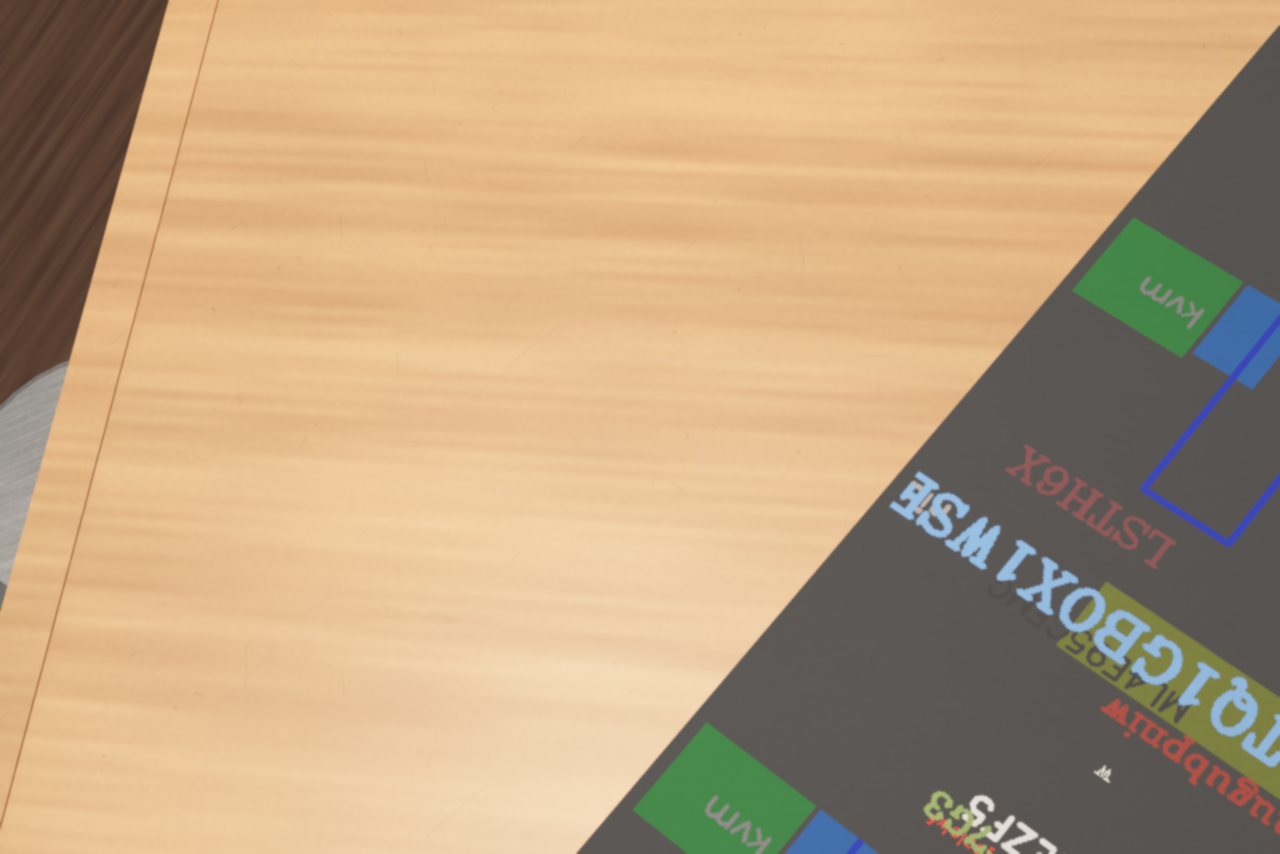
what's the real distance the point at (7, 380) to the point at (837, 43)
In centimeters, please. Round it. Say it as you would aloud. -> Thirty-nine centimetres.
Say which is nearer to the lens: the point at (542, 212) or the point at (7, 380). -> The point at (542, 212).
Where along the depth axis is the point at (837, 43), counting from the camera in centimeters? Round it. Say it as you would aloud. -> Twenty-eight centimetres.
